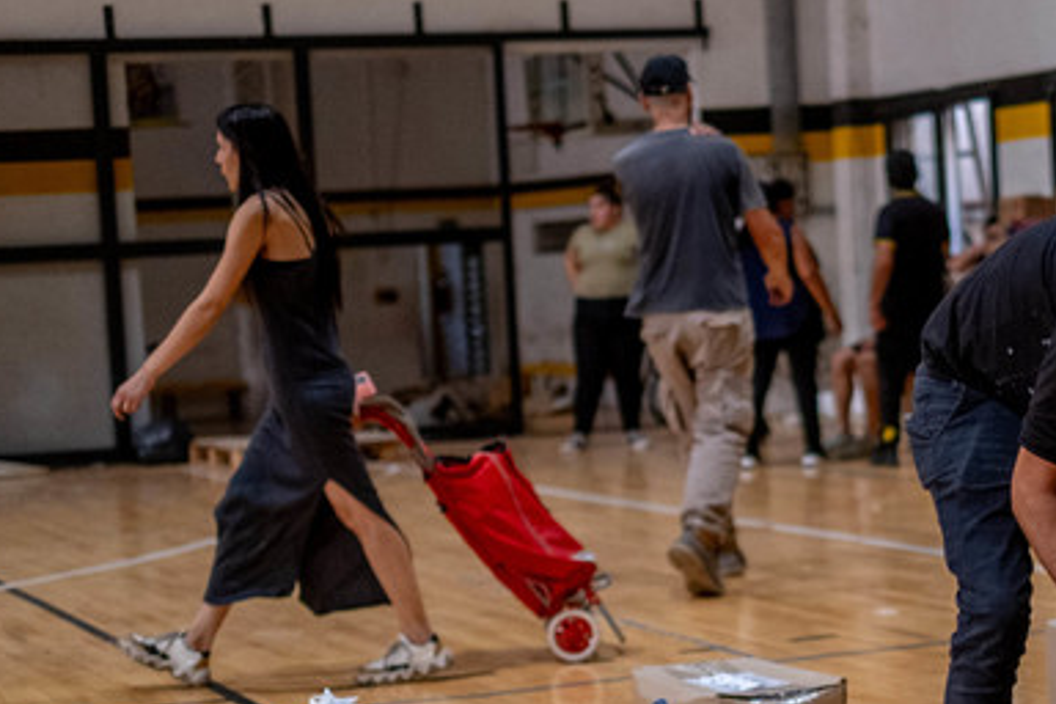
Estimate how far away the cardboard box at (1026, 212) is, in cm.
1396.1
